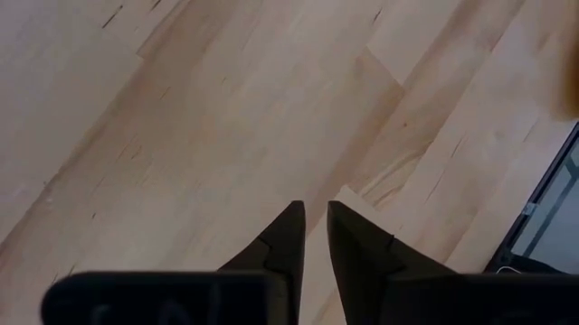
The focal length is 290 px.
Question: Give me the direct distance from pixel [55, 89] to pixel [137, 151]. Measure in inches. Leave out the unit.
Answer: 1.7

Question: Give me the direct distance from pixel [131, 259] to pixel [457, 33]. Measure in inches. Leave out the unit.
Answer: 10.4

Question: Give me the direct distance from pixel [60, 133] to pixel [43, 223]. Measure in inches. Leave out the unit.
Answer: 1.8

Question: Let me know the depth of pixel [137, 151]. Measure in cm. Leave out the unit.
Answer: 14.8

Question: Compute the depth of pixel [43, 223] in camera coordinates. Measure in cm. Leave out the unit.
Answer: 13.9

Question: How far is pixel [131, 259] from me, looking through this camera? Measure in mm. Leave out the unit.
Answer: 158

